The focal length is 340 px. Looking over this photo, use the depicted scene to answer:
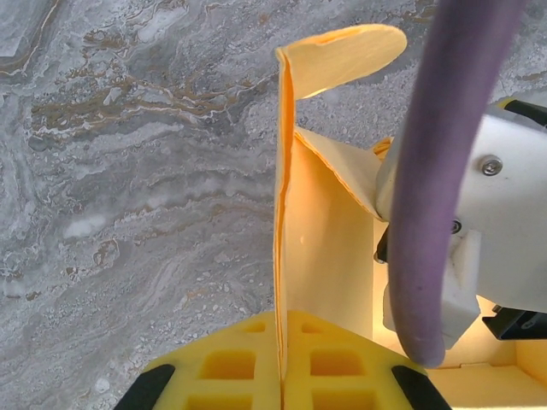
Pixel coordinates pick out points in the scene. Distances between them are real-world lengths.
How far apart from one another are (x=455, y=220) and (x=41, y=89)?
0.944 feet

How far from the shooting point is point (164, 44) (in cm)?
24.3

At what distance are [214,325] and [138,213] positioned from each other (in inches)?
3.79

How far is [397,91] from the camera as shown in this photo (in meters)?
0.23

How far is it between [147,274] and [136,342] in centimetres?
4.9

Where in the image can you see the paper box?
(329,256)

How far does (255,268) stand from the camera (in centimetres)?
23.4

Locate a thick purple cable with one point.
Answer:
(449, 171)

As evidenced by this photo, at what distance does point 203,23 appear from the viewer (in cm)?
24.2

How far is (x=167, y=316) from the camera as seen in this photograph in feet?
0.78

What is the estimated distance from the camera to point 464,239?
0.10m

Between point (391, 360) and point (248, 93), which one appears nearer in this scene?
point (391, 360)

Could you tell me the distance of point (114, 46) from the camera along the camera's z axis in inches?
9.64

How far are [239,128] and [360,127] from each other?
85 mm

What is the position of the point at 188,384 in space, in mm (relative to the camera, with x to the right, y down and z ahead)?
(-15, 31, 58)

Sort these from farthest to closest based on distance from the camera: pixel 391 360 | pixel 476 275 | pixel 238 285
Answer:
pixel 238 285 → pixel 476 275 → pixel 391 360

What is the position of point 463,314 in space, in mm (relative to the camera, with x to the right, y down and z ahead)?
(49, 29, 88)

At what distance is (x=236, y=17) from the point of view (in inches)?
9.48
